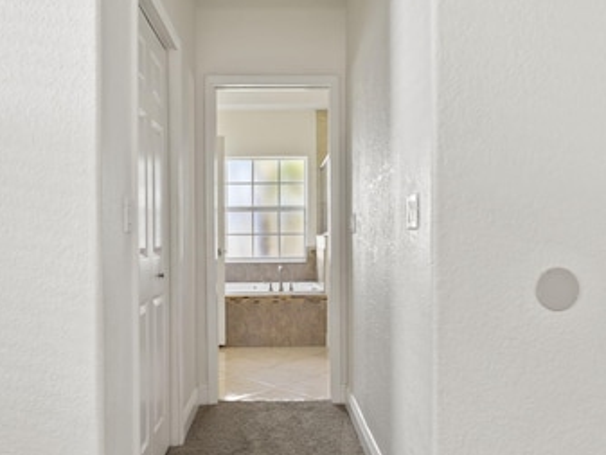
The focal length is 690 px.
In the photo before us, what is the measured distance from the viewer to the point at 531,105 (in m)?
1.95

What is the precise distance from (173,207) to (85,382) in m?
1.77

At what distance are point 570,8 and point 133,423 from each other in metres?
1.87

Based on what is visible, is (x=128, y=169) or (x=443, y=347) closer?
(x=443, y=347)

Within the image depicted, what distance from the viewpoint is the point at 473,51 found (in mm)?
1937

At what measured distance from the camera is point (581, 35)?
196 centimetres

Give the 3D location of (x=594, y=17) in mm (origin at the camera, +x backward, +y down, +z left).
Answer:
(-1960, -582, -806)

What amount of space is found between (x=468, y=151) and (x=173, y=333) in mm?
2113

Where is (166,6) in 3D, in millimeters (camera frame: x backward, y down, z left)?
(-3162, -1014, 630)

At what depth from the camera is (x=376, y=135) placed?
3.02 m

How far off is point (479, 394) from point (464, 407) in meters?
0.05

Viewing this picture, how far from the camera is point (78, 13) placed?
6.22 ft

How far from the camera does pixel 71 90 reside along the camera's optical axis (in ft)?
6.22

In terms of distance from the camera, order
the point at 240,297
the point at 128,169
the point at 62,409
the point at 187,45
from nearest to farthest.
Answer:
the point at 62,409
the point at 128,169
the point at 187,45
the point at 240,297

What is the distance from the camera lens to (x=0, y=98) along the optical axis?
190 centimetres

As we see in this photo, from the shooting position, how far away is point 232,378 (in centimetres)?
514

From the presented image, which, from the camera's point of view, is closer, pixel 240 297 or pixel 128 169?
pixel 128 169

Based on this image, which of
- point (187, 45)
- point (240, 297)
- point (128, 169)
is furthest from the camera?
point (240, 297)

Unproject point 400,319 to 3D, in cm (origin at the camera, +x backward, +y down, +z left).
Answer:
(-250, 33, -35)

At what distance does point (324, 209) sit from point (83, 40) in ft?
19.1

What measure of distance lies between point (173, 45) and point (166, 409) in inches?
71.3

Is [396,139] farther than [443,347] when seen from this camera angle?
Yes

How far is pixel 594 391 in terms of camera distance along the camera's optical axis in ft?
6.39
